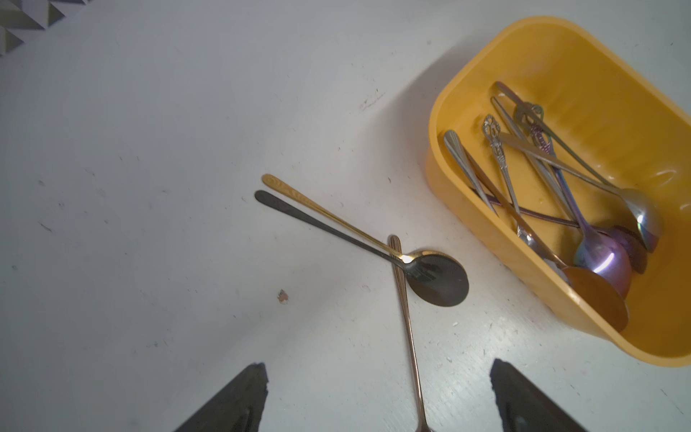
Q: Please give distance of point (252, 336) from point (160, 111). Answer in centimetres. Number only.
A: 24.4
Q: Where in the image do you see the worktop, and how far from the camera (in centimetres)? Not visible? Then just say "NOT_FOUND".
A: (149, 187), 24.4 centimetres
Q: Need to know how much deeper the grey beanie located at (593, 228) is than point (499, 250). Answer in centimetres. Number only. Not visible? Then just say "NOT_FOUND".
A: NOT_FOUND
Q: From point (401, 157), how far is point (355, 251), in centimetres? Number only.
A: 10.2
